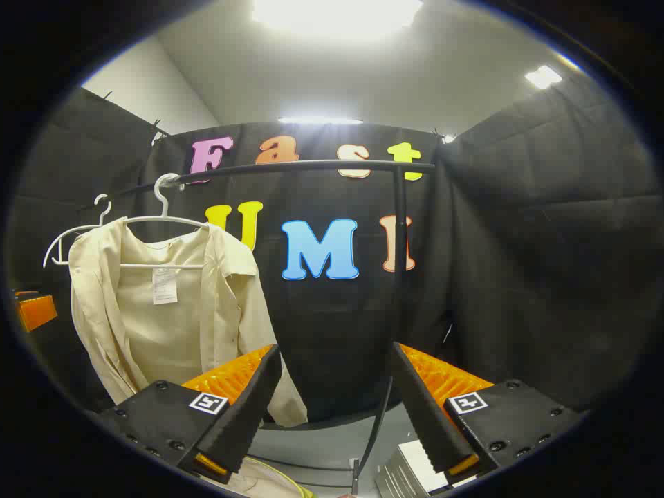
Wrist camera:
The z-distance from the camera to the surface at 355,387 is 98 centimetres.
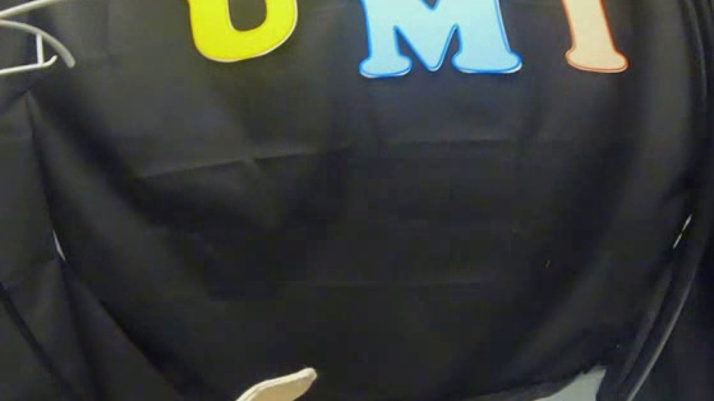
The z-distance from the camera to the surface at 272,133 is 86 centimetres.
